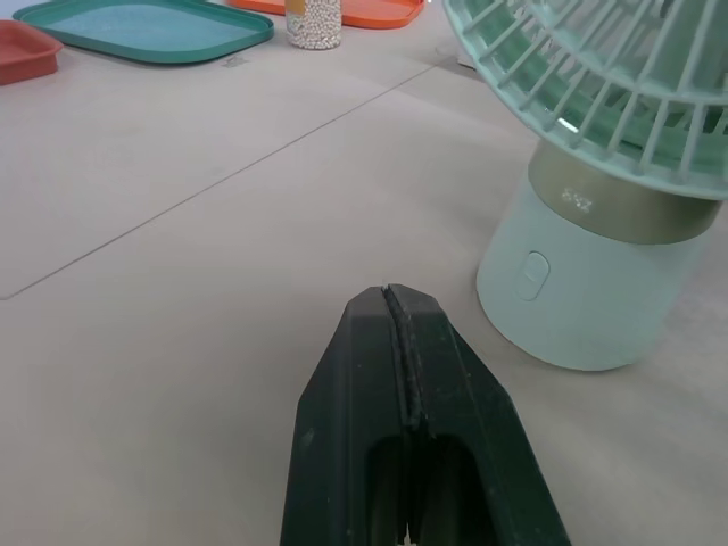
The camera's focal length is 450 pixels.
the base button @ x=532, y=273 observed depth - 0.172 m
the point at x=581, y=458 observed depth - 0.154 m
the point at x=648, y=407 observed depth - 0.171 m
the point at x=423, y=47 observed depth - 0.469 m
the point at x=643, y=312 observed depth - 0.164 m
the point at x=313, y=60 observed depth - 0.420 m
